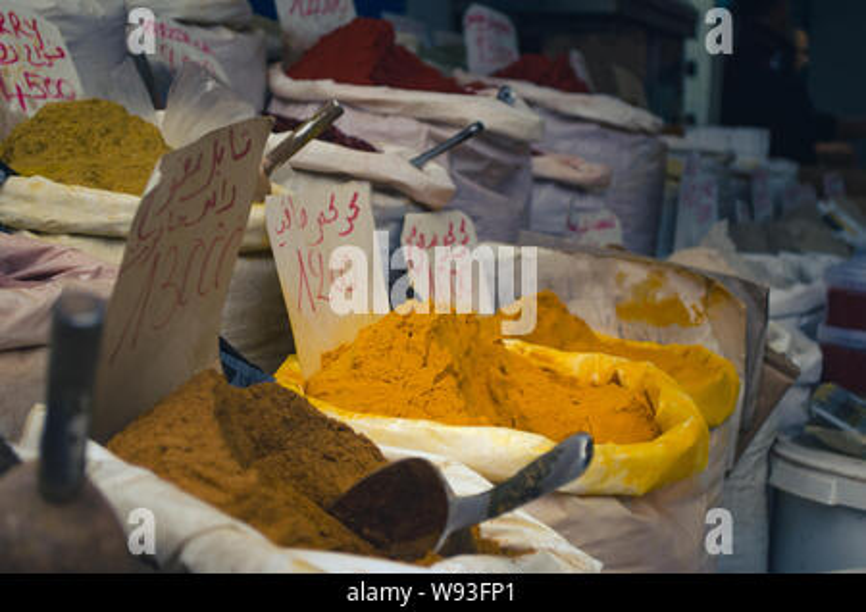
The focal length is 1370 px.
**Question:** What's the span of the paper price tag located at [178, 272] along its longest direction, in metres?
**Answer:** 0.284 m.

**Question:** Quick check: how far is the plastic bag located at [528, 445] from the metal scoop located at [435, 510], in metres?
**Answer:** 0.282 m.

**Question:** How far does the camera sit from the plastic bag located at [528, 445], in metres?
**Answer:** 1.264 m.

